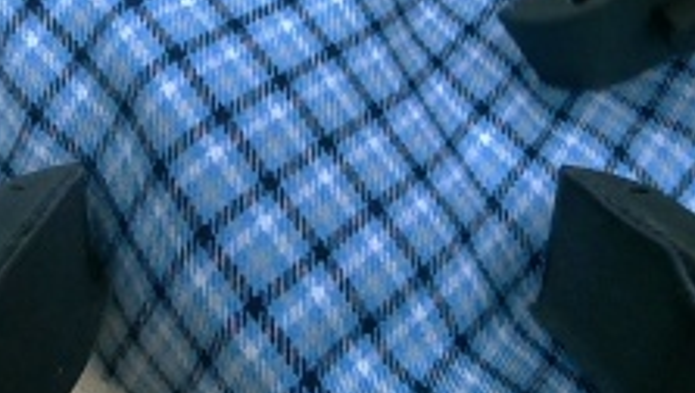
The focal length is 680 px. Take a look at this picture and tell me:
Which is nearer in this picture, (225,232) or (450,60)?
(225,232)

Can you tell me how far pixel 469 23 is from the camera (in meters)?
0.138

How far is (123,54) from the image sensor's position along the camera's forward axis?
0.304 ft

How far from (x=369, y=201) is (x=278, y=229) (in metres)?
0.015

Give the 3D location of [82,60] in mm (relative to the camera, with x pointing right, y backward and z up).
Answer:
(-38, -93, 20)

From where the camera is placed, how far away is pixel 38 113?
0.095 meters

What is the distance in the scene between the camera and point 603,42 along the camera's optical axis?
0.342ft

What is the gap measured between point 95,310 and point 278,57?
4.5cm

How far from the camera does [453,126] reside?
0.412 feet

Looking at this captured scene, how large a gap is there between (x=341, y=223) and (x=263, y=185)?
0.013 meters

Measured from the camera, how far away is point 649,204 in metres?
0.081

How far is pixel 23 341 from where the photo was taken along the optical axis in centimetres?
7.0

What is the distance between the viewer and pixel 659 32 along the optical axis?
10.5 cm

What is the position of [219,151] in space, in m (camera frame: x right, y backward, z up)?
(-0.018, -0.091, 0.006)

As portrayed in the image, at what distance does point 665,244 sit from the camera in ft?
0.238

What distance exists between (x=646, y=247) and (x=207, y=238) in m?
0.052

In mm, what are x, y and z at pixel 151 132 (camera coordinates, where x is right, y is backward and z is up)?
(-27, -91, 9)

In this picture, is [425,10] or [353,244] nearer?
[353,244]

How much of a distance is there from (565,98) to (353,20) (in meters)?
0.050

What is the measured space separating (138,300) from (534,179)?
0.242 feet

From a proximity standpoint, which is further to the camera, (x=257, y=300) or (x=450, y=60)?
(x=450, y=60)
